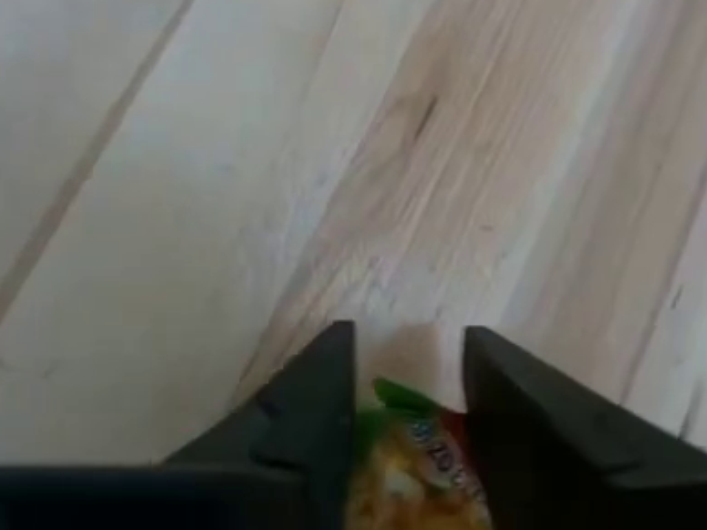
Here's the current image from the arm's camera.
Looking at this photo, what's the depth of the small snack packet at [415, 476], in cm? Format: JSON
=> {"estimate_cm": 11.1}
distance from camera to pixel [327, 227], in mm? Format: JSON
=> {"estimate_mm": 123}
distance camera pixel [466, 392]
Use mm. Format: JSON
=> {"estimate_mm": 101}
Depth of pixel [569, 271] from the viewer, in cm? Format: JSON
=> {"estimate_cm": 13.1}
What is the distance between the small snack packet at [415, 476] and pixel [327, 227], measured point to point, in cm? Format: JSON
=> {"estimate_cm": 5.1}
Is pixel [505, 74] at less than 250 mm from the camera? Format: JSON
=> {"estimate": true}
